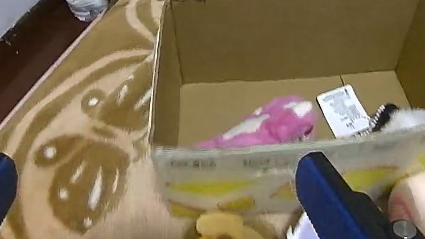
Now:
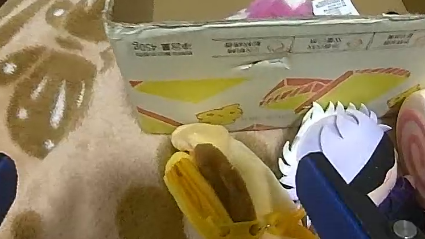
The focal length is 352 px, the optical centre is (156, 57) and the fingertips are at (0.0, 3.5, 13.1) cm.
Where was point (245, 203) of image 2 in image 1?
out of view
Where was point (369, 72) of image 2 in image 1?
[362, 170]
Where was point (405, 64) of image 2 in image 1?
[393, 161]
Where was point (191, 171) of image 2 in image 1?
out of view
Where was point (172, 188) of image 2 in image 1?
out of view
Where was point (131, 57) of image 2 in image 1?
[167, 168]
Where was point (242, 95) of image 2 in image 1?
[255, 191]
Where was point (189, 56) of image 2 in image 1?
[213, 169]
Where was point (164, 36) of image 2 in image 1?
[195, 157]
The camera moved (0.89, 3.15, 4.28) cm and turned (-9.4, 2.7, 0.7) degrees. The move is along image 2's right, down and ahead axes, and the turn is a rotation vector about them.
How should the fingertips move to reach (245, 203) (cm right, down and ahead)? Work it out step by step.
Same point in image 1: out of view, so can't triangulate
Depth: about 13.4 cm
Right of the camera: about 3.7 cm
Down from the camera: about 6.1 cm
From the fingertips = (right, down, depth) - fingertips = (3.7, 6.1, 13.4) - (0.0, 3.5, 13.1) = (3.7, 2.6, 0.3) cm
If I closed now, would that point be between the fingertips? no
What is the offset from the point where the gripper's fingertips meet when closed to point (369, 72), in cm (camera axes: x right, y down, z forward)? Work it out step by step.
Same point in image 1: (362, 170)
Lens distortion: too large to triangulate
Depth: about 16.5 cm
Right of the camera: about 11.5 cm
Down from the camera: about 0.8 cm
From the fingertips = (right, down, depth) - fingertips = (11.5, 0.8, 16.5) - (0.0, 3.5, 13.1) = (11.5, -2.7, 3.4) cm
If I closed now, would that point be between the fingertips? no
